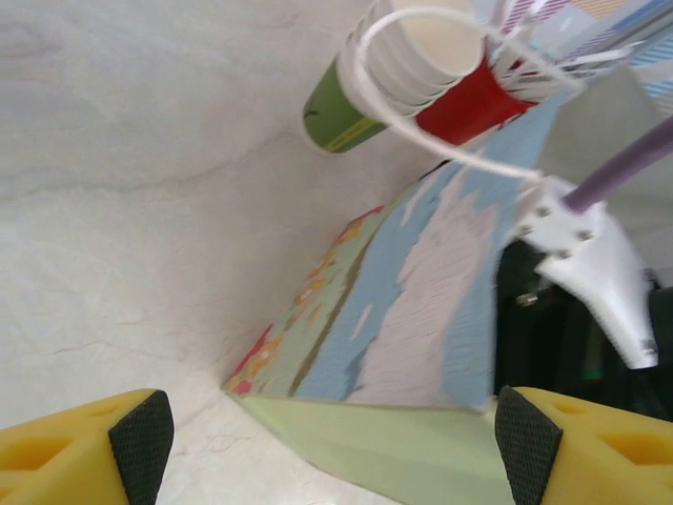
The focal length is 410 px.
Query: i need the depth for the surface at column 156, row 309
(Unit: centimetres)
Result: About 31.7 cm.
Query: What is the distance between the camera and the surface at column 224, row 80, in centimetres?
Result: About 39.2 cm.
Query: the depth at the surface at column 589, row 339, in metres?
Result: About 0.160 m.
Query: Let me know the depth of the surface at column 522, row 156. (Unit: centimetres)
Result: About 15.0 cm.
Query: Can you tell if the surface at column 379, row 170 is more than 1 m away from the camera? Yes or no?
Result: No.
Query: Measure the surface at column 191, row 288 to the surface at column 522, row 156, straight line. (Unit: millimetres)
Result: About 267 mm.
